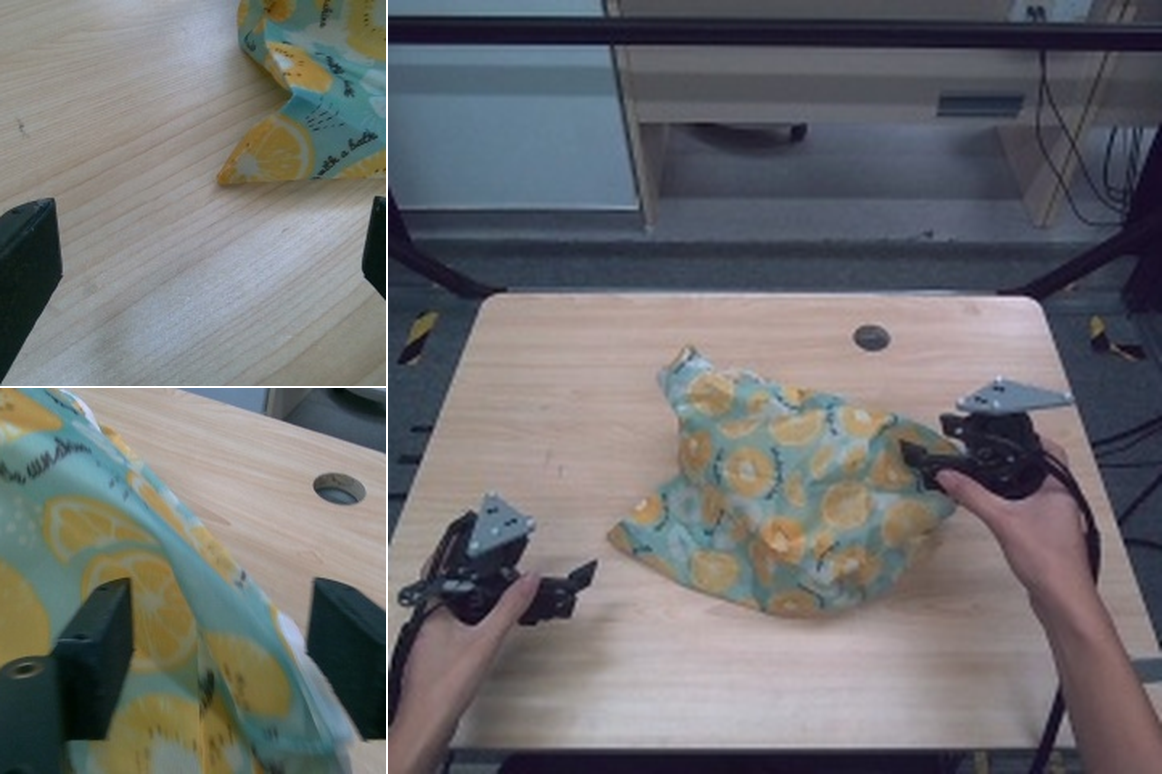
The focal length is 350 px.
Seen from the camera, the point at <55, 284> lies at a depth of 0.090 meters.
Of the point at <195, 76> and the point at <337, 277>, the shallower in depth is the point at <337, 277>.
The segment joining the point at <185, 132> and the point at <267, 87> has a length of 0.058 meters.
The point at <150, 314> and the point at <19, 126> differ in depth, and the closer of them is the point at <150, 314>.
